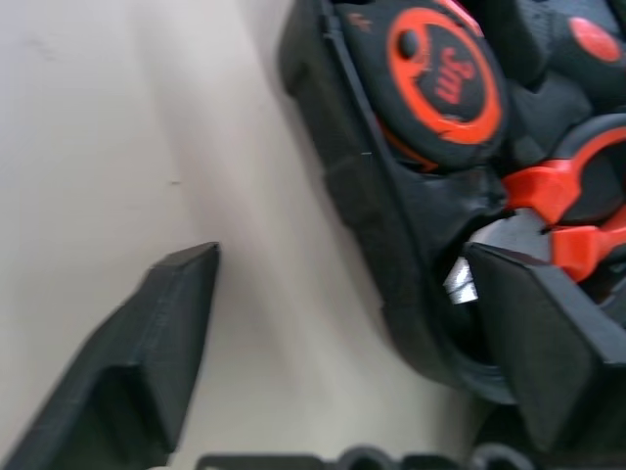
Question: Next, the distance between the black tool case seen at (361, 197) and the tape measure seen at (441, 83). (Unit: millimetres)
Answer: 41 millimeters

Question: what depth is the black tool case seen at (361, 197) at
(Unit: millimetres)
Answer: 106 millimeters

Question: What's the distance from my viewpoint to the tape measure seen at (441, 83) (millimetres)?
Answer: 110 millimeters

Question: Depth reading at the point at (164, 193) (millimetres)?
Answer: 100 millimeters

Question: From the camera's point of view, is the point at (577, 150) or the point at (190, 387) farther away?
Answer: the point at (577, 150)

Question: In three-dimensional space, how far apart are the point at (190, 387) and the point at (479, 267) (millimetres)?
Answer: 75 millimeters

